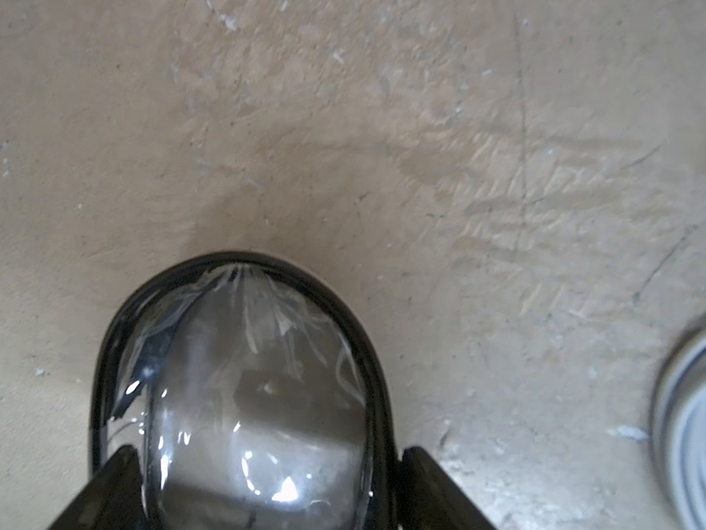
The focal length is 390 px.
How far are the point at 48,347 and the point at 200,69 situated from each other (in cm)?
10.2

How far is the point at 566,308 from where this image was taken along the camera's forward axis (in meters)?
0.127

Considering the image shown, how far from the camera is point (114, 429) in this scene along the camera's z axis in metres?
0.090

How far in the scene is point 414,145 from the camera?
0.120 m

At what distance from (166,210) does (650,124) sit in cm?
13.9

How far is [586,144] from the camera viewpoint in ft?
0.404

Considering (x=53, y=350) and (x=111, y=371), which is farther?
(x=53, y=350)

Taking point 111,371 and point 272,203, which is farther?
point 272,203

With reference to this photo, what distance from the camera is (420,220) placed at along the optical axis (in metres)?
0.122

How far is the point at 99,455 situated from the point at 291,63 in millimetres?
115

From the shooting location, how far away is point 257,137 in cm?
11.7

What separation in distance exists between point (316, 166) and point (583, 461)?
11.0cm

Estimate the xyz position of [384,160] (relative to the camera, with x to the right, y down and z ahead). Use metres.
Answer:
(0.008, -0.029, 0.120)

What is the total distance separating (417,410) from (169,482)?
0.073 m

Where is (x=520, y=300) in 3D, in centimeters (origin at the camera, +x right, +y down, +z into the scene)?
(4.6, 0.9, 12.6)

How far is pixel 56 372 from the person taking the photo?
0.120m

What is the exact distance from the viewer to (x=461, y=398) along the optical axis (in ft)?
0.418

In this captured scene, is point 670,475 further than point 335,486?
Yes

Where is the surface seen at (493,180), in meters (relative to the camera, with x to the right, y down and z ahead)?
(0.038, -0.023, 0.123)

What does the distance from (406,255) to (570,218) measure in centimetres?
4.5

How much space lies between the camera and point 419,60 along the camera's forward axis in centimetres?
11.8
